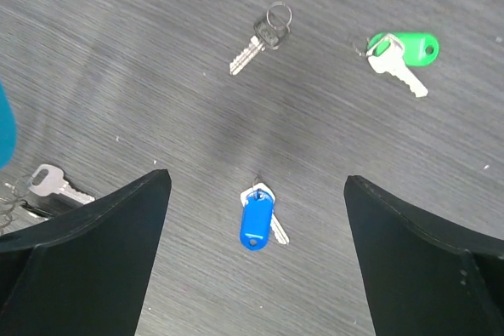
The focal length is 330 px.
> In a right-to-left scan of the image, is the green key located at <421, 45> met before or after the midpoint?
Before
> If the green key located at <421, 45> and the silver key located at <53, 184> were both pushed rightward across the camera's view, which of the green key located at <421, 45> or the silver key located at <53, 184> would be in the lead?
The green key
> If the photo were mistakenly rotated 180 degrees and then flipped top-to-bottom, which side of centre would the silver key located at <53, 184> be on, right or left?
Right
